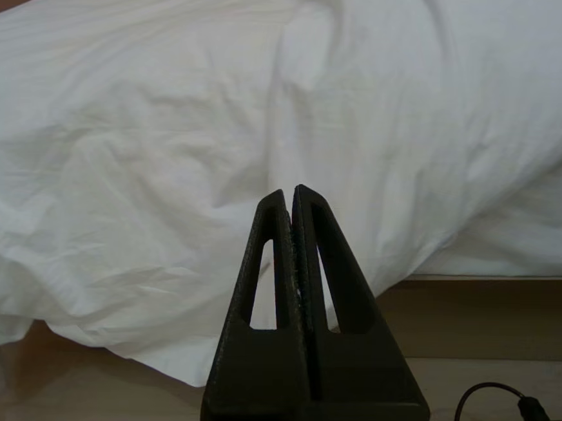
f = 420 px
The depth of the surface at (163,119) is 0.46 m.
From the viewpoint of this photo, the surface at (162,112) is 0.46 m away.
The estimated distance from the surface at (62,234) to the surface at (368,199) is 0.36 m.
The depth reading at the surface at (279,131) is 0.43 m.
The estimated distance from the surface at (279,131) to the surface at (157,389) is 0.61 m.
